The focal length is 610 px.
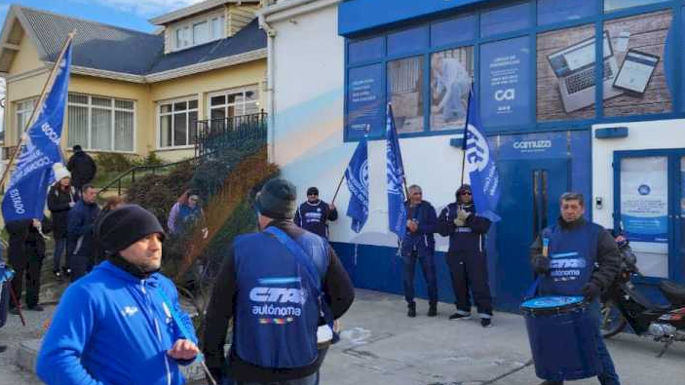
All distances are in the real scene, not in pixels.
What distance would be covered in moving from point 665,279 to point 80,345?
7335 mm

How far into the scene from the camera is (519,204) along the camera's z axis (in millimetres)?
8846

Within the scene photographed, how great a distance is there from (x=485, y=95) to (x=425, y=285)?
10.3 feet

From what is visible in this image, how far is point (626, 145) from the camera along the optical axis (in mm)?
7974

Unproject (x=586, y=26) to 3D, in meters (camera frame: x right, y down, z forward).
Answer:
(3.27, -2.23, 8.44)

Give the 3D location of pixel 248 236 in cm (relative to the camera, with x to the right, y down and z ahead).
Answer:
(-49, 23, 316)

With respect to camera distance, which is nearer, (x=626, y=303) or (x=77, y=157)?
(x=626, y=303)

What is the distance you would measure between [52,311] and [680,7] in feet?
30.5

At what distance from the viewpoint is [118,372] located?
230cm

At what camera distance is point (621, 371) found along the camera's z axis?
20.4ft

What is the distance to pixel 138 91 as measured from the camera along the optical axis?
2283cm

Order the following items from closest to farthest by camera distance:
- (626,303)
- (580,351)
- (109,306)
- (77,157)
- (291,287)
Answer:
1. (109,306)
2. (291,287)
3. (580,351)
4. (626,303)
5. (77,157)

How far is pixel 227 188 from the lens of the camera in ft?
39.6

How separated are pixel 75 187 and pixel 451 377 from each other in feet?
33.0

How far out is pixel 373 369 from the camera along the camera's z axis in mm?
6212

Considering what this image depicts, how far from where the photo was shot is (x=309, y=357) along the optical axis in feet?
10.3

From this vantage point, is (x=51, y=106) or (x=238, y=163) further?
(x=238, y=163)

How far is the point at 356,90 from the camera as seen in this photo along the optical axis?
10.9m

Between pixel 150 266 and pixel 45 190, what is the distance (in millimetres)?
3886

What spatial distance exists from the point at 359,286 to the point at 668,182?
5.18 metres

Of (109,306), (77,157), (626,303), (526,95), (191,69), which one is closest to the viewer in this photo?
(109,306)

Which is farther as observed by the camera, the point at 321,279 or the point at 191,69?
the point at 191,69

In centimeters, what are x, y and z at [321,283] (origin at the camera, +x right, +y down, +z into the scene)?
(-12, 49, 331)
